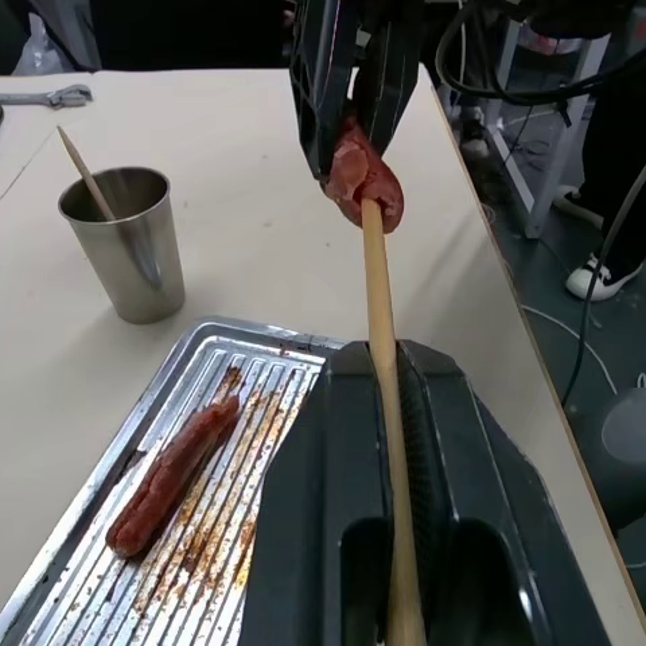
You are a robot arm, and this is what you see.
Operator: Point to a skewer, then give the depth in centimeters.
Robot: [374, 288], 10.8 cm
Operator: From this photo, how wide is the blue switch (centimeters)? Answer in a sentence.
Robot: I don't see the blue switch anywhere in the frame.
